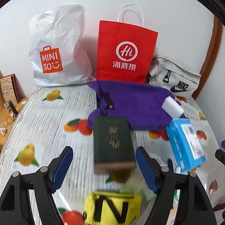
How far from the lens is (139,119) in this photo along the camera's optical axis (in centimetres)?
32.8

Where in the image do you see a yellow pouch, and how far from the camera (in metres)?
(113, 207), 0.138 metres

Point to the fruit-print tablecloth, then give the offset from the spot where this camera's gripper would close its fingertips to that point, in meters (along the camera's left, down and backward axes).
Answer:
(45, 121), offset (0.189, -0.020, -0.145)

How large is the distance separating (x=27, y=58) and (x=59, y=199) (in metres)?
0.669

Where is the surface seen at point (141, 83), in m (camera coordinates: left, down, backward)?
(-0.125, -0.123, -0.434)

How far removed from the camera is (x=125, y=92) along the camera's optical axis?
1.385 ft

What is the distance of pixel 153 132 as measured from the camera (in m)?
0.311

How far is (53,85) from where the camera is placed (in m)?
0.378

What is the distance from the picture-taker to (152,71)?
45.9 cm

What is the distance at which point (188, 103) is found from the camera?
19.59 inches

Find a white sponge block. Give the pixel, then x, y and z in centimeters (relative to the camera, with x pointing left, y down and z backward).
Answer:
(173, 107), at (-21.3, -2.1, -33.1)

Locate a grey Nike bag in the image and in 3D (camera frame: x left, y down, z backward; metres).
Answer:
(173,79), at (-0.299, -0.162, -0.438)

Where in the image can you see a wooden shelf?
(2, 121)

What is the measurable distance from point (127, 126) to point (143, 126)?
75 mm

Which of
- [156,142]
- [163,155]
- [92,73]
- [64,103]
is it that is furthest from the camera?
[92,73]

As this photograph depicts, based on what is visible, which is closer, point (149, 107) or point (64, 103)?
point (64, 103)

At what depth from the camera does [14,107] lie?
0.428 meters

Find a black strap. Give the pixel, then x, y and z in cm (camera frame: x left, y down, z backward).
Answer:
(107, 99), at (1.8, -4.4, -37.0)

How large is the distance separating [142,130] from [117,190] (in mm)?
178

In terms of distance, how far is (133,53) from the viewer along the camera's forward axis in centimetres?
37.2

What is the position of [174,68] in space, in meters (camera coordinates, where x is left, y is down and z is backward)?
(-0.298, -0.214, -0.414)

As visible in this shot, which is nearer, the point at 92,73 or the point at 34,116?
the point at 34,116

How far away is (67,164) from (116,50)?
0.407 meters
